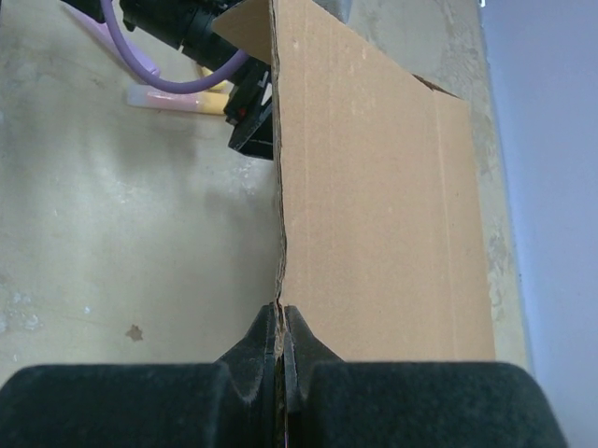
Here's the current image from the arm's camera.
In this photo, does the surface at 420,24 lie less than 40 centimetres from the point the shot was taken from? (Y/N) N.
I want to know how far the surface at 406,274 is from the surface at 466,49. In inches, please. 24.9 inches.
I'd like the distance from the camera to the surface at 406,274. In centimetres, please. 22.6 centimetres.
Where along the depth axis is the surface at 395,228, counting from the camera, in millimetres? 225 millimetres.
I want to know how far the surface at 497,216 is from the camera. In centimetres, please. 65.9 centimetres.
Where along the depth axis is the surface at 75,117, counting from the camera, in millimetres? 400 millimetres.
